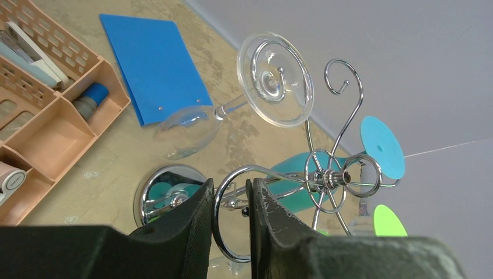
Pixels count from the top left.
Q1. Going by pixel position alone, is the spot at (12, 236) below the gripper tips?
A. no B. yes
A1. B

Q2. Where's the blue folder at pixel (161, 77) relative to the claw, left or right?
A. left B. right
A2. A

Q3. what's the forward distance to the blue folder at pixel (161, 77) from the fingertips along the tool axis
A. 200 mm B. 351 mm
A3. B

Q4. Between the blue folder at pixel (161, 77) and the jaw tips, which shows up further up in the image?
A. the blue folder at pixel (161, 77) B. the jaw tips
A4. A

